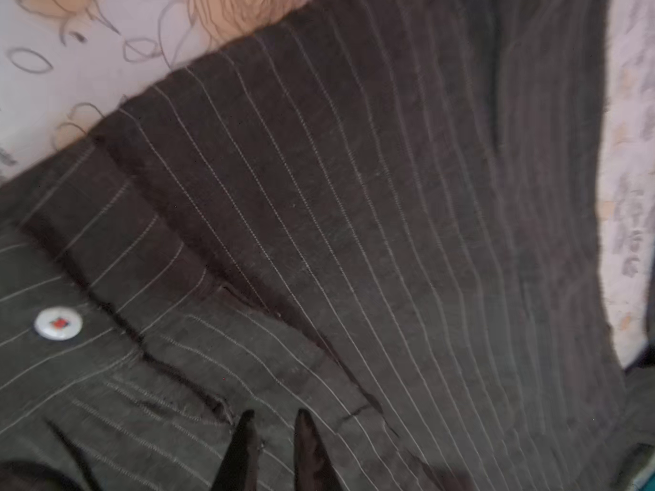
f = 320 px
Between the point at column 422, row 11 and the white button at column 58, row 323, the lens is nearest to the white button at column 58, row 323.
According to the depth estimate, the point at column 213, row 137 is ten centimetres from the camera.
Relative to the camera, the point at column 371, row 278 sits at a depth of sixteen centimetres.
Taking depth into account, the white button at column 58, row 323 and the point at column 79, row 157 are five centimetres apart.
